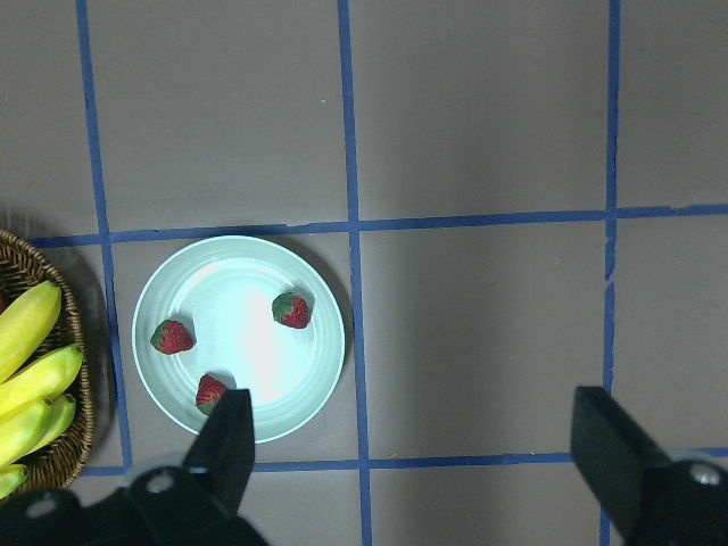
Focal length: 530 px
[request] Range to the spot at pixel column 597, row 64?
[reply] 47.6 centimetres
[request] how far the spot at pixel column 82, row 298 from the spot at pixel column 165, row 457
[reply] 17.9 centimetres
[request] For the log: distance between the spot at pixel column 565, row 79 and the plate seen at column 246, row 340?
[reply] 38.3 centimetres
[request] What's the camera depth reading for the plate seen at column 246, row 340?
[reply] 51.4 centimetres
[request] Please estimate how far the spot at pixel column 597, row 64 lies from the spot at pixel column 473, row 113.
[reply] 11.8 centimetres
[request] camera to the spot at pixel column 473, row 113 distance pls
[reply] 48.5 centimetres
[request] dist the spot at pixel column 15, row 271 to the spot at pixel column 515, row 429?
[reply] 51.0 centimetres
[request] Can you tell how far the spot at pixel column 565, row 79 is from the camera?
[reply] 47.9 centimetres
